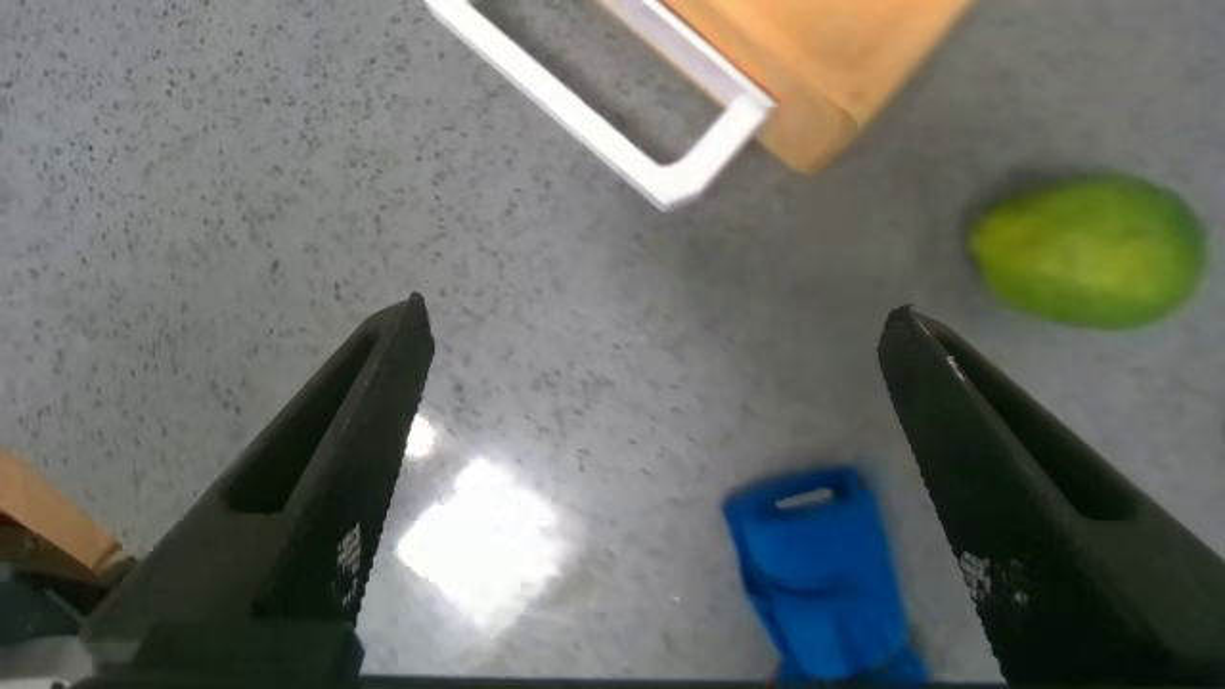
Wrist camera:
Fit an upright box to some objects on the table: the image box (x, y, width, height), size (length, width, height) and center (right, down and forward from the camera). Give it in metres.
1. green mango: [970, 174, 236, 155], [0.071, 0.057, 0.058], [0.191, -0.037, 0.265] m
2. blue cloth: [724, 467, 204, 216], [0.092, 0.061, 0.047], [0.092, 0.108, 0.275] m

